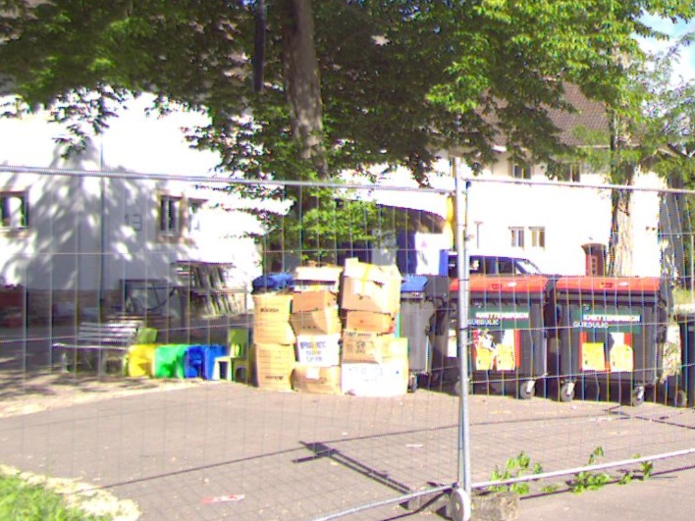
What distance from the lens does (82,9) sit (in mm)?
12510

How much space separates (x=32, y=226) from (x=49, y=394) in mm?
17788

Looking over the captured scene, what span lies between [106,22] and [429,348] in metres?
5.24

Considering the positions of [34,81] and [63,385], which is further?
[63,385]

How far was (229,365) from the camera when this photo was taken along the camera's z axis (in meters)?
13.9

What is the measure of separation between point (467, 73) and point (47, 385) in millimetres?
6893

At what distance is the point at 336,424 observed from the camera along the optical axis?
939 centimetres

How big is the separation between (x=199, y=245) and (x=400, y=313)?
21249mm

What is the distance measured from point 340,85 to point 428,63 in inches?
65.0

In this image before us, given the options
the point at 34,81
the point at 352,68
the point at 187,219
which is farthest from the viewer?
the point at 187,219

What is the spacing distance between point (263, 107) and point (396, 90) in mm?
3675

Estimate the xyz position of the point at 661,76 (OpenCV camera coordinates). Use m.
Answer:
(6.94, -3.98, 20.68)

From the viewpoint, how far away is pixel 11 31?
14.5 meters

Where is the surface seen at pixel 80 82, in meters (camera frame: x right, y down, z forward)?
(-3.25, -2.16, 13.24)

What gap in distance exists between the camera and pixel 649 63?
66.4 ft

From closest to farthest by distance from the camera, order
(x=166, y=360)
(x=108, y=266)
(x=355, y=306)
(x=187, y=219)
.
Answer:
(x=355, y=306) < (x=166, y=360) < (x=108, y=266) < (x=187, y=219)

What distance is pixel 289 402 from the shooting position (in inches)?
433

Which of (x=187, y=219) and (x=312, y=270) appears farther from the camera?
(x=187, y=219)

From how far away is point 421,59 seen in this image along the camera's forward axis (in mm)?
15635

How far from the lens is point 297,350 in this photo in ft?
40.6

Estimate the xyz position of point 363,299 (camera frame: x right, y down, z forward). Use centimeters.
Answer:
(22, 46, 1192)

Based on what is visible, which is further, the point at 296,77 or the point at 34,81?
the point at 296,77

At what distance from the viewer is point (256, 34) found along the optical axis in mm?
16504
